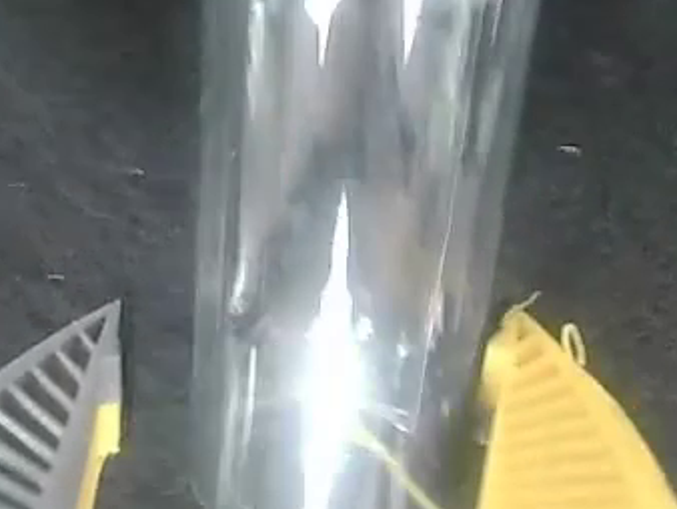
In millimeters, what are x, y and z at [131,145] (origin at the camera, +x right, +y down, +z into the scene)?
(-37, -19, 158)

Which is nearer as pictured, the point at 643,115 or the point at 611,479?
the point at 611,479

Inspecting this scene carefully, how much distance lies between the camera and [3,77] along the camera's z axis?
0.153 metres

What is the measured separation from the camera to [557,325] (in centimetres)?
17.0

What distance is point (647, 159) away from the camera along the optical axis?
156mm

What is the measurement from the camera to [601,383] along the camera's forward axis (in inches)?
6.87

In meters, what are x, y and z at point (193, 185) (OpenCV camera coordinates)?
(-0.026, -0.012, 0.160)

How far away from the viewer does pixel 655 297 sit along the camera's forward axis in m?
0.167

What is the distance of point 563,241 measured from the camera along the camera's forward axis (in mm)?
162

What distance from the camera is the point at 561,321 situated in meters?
0.169

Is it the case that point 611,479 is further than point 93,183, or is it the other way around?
point 93,183

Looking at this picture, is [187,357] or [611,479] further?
[187,357]

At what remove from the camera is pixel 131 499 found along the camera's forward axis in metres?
0.192

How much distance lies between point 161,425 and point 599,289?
0.088m

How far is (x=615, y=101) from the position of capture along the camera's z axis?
0.152 metres

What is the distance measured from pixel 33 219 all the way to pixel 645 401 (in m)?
0.117

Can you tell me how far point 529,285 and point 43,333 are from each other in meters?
0.093

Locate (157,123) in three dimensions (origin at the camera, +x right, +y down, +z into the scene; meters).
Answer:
(-0.032, -0.023, 0.156)

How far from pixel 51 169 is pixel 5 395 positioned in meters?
0.064

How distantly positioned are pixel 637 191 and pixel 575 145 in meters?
0.013

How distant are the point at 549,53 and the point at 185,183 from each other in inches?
2.54
